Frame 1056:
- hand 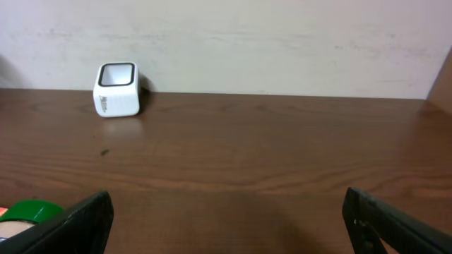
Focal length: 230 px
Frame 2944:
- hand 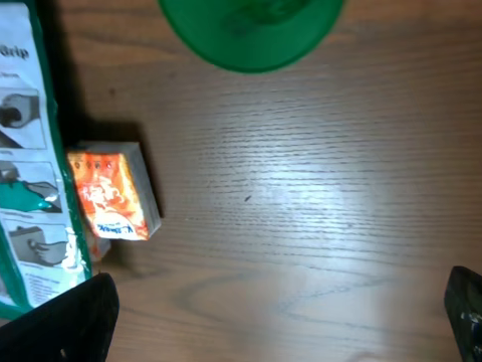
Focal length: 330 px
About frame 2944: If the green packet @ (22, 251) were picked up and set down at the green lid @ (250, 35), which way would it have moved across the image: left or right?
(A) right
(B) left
A
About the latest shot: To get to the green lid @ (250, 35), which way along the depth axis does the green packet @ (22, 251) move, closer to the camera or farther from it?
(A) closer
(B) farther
A
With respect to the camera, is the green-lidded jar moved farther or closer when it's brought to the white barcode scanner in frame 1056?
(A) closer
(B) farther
B
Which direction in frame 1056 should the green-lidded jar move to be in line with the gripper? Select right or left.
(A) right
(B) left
A
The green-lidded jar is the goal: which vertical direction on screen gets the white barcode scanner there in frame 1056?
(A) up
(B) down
B
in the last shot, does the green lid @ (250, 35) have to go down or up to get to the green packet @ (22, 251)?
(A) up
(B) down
B
